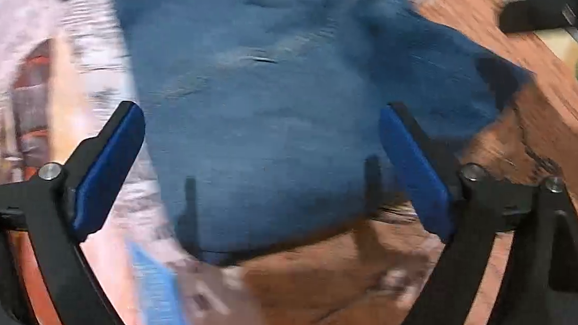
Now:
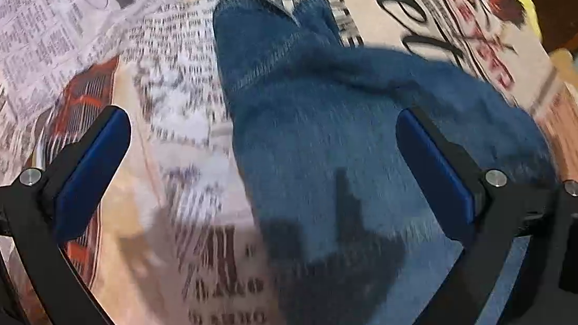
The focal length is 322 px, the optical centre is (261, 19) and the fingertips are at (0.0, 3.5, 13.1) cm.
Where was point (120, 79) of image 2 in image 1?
[58, 41]
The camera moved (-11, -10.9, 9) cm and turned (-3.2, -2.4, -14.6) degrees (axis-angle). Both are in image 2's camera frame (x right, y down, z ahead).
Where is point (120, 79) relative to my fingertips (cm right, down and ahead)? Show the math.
Same point in image 1: (58, 41)
Lens distortion: too large to triangulate
Estimated depth ≈ 26.3 cm
Right of the camera ≈ -12.5 cm
Down from the camera ≈ 5.3 cm
From the fingertips = (right, down, depth) - fingertips = (-12.5, 5.3, 26.3) - (0.0, 3.5, 13.1) = (-12.5, 1.8, 13.2) cm
Would closing now pinch that exact spot? no
